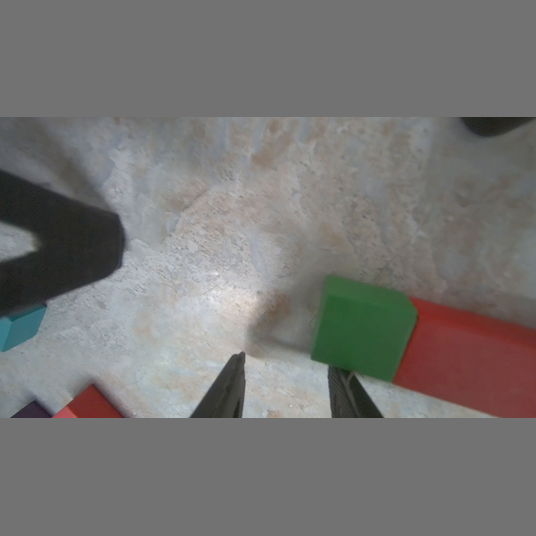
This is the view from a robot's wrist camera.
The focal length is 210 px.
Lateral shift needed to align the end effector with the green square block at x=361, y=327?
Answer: right: 2.6 cm
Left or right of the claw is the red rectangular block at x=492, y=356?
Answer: right
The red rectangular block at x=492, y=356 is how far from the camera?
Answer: 6.8 cm
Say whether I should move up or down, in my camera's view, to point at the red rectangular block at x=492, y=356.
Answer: up
